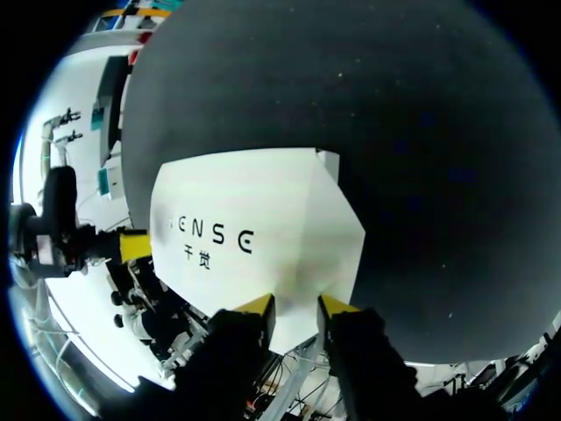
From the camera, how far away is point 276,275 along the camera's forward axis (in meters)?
0.123

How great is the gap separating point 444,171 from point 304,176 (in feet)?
0.335

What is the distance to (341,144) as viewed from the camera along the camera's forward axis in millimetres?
124

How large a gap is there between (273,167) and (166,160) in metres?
0.247

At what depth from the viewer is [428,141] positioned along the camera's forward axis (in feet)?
0.305

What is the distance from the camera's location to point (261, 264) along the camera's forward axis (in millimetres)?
125

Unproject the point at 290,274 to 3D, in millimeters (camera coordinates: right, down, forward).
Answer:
(-2, 32, 119)

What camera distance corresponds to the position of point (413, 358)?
0.493 ft

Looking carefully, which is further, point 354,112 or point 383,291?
point 383,291

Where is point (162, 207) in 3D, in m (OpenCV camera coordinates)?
(-0.154, -0.021, 0.176)

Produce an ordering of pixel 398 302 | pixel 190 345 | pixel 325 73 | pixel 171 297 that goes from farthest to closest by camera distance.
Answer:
1. pixel 190 345
2. pixel 171 297
3. pixel 398 302
4. pixel 325 73

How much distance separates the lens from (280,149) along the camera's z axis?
0.110 meters

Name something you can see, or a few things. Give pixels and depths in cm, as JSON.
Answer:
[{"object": "box", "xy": [264, 228], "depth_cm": 12.1}]

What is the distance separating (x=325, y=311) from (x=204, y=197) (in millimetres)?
127

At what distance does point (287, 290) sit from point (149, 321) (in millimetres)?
2273

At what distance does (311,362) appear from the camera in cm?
83.3

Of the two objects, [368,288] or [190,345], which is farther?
[190,345]

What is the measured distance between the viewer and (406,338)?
147mm
